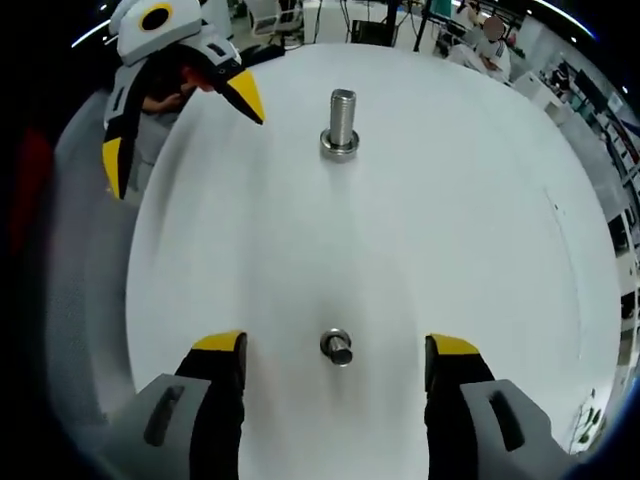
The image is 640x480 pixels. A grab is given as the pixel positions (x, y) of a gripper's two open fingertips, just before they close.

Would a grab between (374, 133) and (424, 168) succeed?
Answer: No

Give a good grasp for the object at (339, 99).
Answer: [[318, 120], [366, 125]]

